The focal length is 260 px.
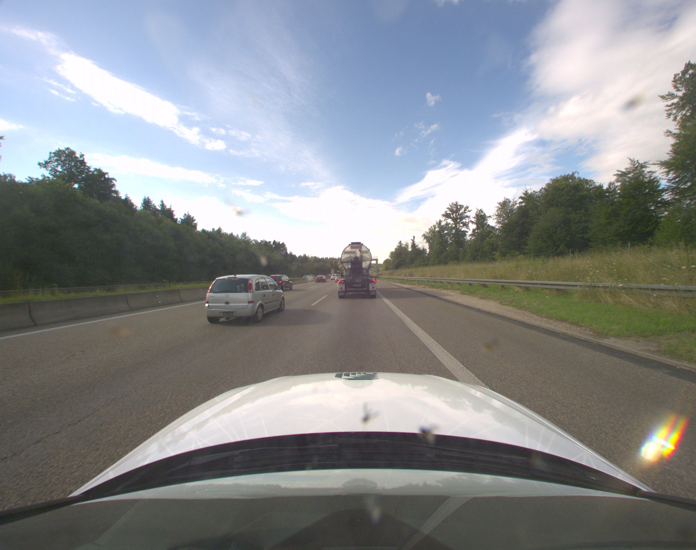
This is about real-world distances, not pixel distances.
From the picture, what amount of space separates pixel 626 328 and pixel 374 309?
7603 millimetres

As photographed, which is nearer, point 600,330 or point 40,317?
point 600,330

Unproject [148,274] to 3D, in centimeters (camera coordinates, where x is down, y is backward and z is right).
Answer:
(19, -3991, -3135)

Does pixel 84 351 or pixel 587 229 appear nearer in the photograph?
pixel 84 351

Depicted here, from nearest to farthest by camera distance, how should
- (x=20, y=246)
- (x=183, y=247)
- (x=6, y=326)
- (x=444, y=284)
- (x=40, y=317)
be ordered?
(x=6, y=326) → (x=40, y=317) → (x=444, y=284) → (x=20, y=246) → (x=183, y=247)

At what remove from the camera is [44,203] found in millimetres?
27640

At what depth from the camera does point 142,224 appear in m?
39.1

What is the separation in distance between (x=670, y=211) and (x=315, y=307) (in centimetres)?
3621

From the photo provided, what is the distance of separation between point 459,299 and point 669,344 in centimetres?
957

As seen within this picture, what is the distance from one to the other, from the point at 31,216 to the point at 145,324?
96.1 ft

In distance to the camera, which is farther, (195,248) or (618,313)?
(195,248)

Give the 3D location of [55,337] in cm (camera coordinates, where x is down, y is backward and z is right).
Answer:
(167, -689, -787)

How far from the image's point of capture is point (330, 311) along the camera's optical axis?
422 inches

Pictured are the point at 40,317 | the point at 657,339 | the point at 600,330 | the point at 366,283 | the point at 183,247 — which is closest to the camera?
the point at 657,339

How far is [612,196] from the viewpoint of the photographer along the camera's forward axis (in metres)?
37.0

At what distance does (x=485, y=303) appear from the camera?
474 inches

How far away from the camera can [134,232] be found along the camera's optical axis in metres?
38.7

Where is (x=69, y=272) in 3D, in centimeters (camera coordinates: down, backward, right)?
(-5, -2857, -3105)

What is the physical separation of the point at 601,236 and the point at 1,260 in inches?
2700

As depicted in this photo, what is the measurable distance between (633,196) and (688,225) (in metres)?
12.3

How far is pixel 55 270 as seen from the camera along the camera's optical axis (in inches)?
1088

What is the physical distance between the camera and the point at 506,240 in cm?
5716

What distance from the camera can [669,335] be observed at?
5334 mm
